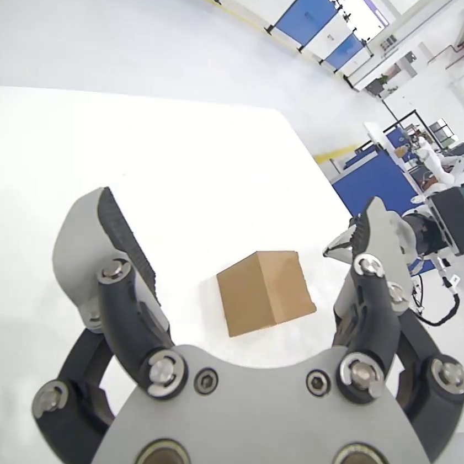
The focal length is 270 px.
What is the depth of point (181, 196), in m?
0.382
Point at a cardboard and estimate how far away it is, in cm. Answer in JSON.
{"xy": [262, 291], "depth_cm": 29.9}
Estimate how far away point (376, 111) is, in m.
6.094
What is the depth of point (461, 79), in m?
5.697
